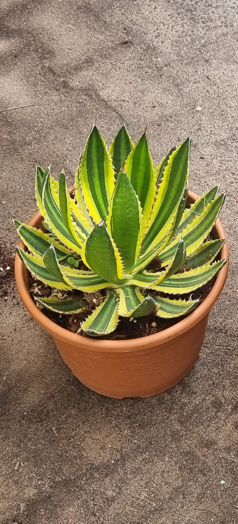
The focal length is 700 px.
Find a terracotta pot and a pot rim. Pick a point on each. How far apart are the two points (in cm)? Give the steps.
Terracotta pot: at (132, 354), depth ~ 100.6 cm
Pot rim: at (126, 342), depth ~ 97.2 cm
Gap across the image ~ 2.2 cm
Depth gap = 100.6 - 97.2 = 3.4 cm
Total distance = sqrt(gap across the image**2 + depth gap**2) = sqrt(2.2**2 + 3.4**2) = 4.0 cm
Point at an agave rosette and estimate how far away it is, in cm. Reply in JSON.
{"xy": [123, 232], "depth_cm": 93.7}
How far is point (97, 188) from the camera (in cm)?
101.8
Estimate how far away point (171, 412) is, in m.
1.19
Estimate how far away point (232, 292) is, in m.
1.31
